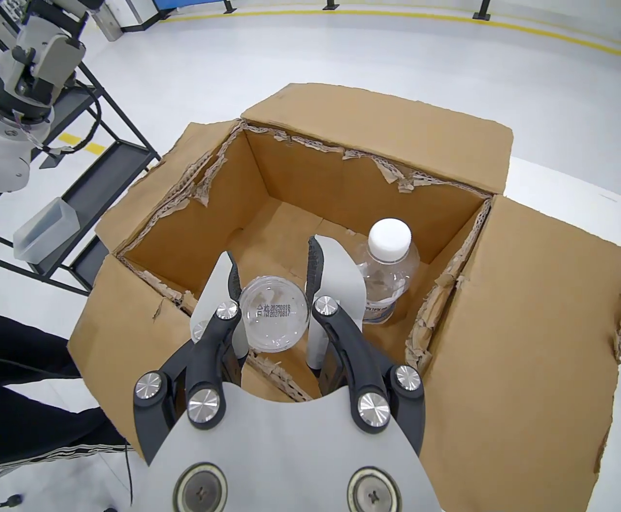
I'd like to know the distance between the surface at 80,206 and the surface at 313,229.
1: 80.2 inches
2: 46.5 inches
=> 2
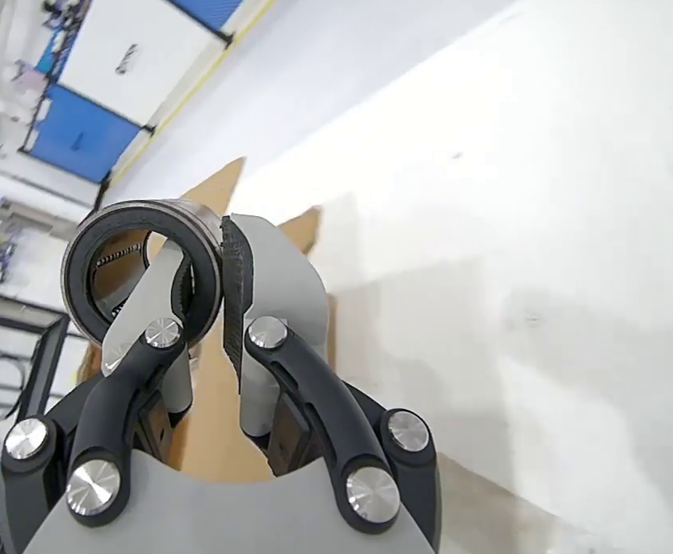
I'd like to know the distance between the surface at 564,27 and the surface at 580,45.
1: 0.3 inches
2: 1.1 inches
3: 0.6 inches
=> 2
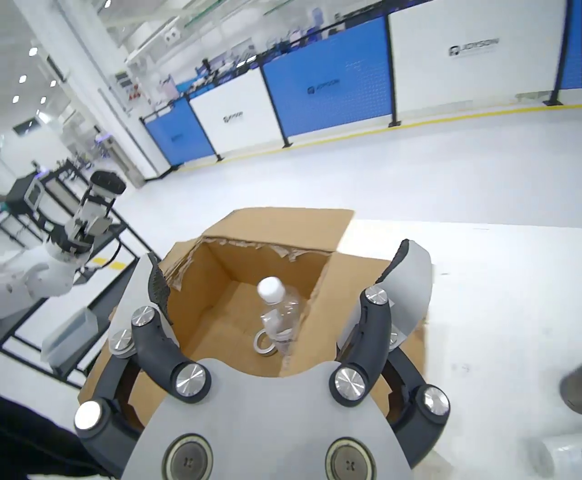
I'd like to know the distance between the surface at 207,91 and the bottle at 277,308.
1: 144.8 inches
2: 450.0 inches
3: 793.1 inches
4: 255.3 inches
=> 1
